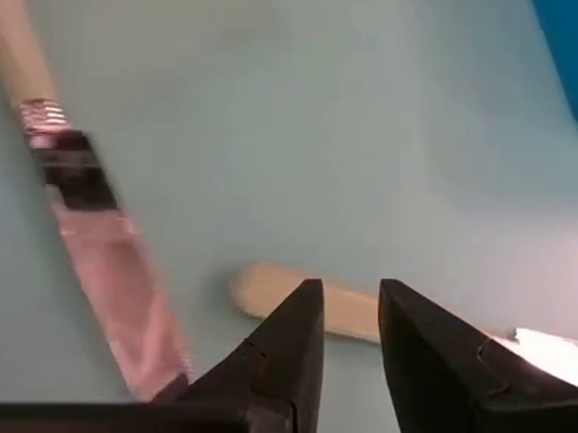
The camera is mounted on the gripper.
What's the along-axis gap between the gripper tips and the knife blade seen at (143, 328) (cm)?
1.9 cm.
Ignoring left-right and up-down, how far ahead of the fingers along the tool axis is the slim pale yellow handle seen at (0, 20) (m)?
0.079 m ahead.
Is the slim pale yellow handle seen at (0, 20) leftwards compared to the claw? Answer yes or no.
Yes
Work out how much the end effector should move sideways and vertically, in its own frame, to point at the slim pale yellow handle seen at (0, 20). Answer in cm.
Move 11.7 cm to the left and 6.3 cm up.
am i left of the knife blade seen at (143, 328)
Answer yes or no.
No
